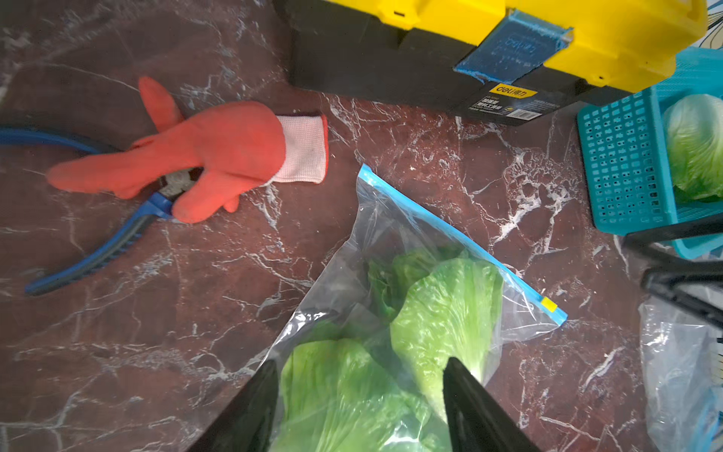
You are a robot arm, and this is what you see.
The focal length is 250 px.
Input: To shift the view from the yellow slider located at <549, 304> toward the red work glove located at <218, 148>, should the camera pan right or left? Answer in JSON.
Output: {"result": "left"}
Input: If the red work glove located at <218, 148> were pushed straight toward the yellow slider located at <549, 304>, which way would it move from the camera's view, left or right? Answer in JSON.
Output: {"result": "right"}
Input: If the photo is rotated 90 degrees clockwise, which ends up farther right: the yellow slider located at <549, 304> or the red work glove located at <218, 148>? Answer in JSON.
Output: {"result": "the red work glove"}
